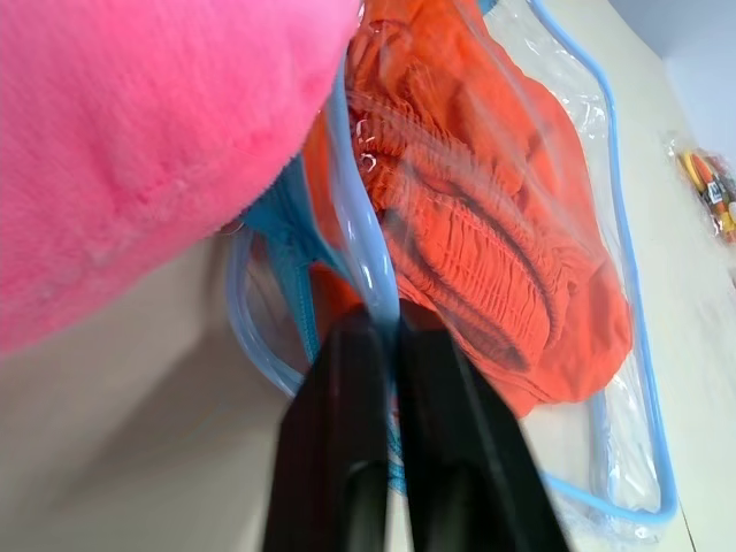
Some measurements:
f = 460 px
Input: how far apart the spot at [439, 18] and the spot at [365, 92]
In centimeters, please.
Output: Around 6.7 centimeters.
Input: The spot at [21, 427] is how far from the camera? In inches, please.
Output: That's 3.1 inches.
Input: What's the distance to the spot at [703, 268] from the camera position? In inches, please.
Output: That's 15.9 inches.
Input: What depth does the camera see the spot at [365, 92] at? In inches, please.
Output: 5.4 inches from the camera.
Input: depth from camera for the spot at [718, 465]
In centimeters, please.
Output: Around 25.2 centimeters.
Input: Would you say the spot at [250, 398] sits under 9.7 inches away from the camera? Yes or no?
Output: Yes.
